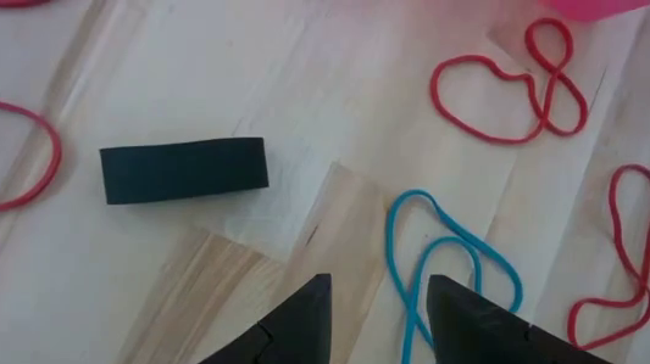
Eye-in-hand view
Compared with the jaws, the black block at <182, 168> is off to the left.
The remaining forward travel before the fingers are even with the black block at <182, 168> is 3.5 centimeters.
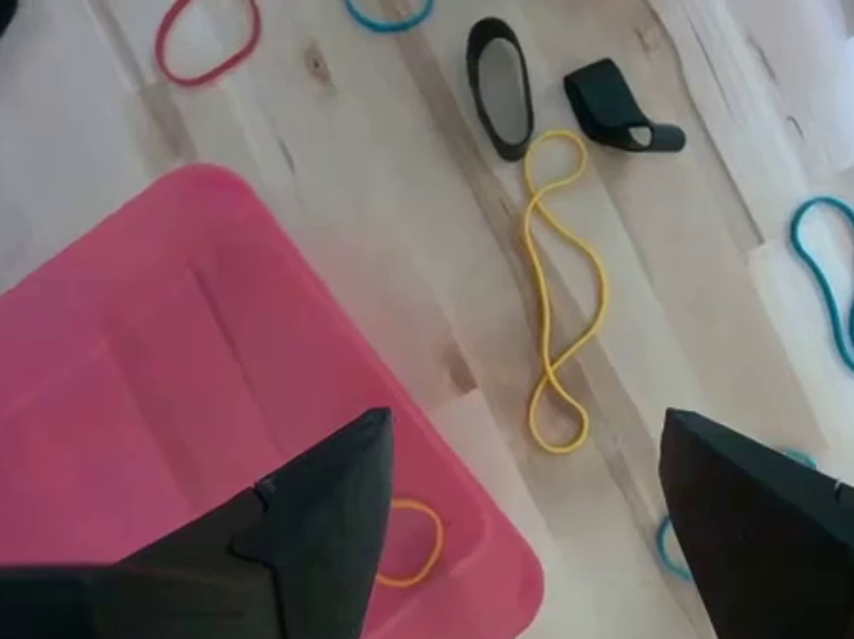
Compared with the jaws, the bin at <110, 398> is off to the left.
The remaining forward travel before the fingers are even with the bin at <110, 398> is 13.2 centimeters.
